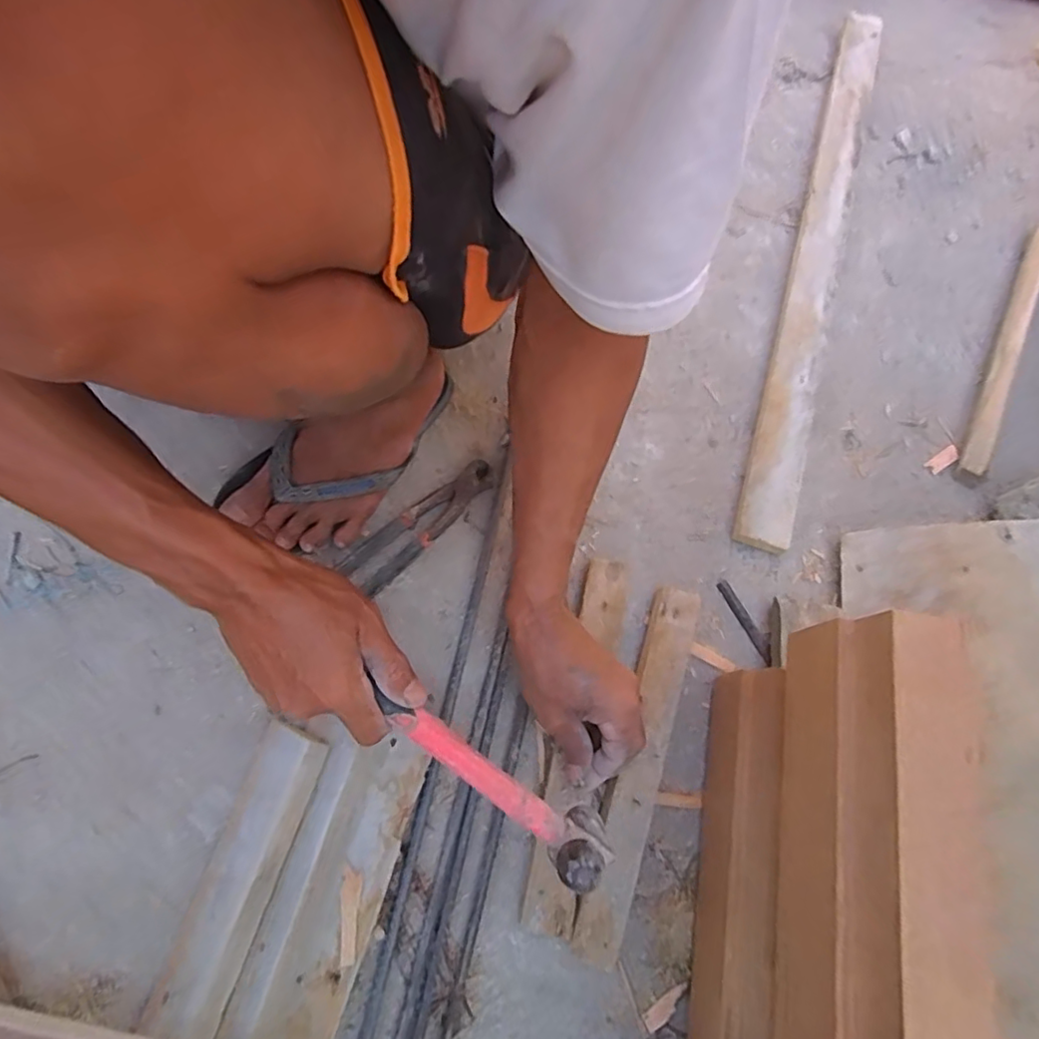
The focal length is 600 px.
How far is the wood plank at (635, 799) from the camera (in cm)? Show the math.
Edge pixels: (681, 589), (590, 962)
Actual size ≈ 32.3 cm
Apparent size = sqrt((681 - 590)^2 + (962 - 589)^2) = 384 px
Distance = focal length * actual size / apparent size = 600 * 32.3 / 384 = 50.5 cm
